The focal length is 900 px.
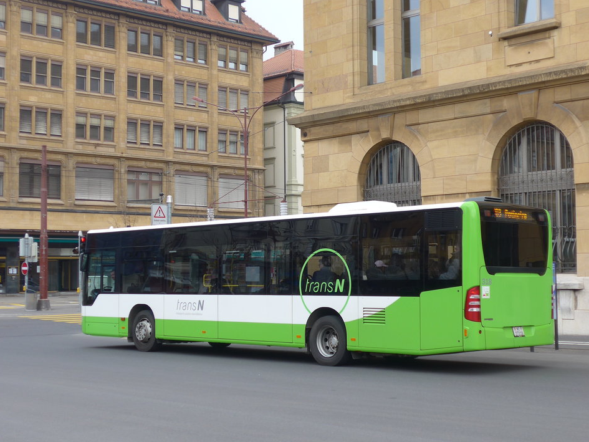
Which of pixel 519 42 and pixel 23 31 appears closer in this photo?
pixel 519 42

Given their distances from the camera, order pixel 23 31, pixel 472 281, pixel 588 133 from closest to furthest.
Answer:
pixel 472 281
pixel 588 133
pixel 23 31

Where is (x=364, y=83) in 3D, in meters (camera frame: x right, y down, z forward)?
(1.97, -3.84, 25.23)

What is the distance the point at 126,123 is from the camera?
59.4 metres

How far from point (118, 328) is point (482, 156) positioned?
9.56 meters

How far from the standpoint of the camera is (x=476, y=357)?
57.7 ft

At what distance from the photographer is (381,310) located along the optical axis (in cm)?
1481

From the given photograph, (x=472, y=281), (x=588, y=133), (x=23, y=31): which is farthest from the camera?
(x=23, y=31)

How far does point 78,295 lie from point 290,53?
2855 centimetres

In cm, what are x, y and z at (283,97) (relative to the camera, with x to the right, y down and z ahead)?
(-84, -930, 6793)

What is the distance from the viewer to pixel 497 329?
45.7 ft

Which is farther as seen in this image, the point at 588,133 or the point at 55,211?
the point at 55,211

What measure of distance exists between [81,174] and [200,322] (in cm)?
4119

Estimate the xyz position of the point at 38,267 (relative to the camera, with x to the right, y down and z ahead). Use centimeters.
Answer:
(-1596, 292, 5655)

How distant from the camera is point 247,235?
1716 cm

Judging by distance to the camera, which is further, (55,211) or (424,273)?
(55,211)

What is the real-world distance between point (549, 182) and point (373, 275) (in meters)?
7.93

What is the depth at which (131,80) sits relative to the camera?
60.1 metres

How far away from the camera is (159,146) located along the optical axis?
200 feet

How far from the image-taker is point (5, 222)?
54000 mm

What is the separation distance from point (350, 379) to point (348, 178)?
40.7 ft

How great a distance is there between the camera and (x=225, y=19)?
65.9 m

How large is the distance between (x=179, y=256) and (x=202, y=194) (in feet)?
146
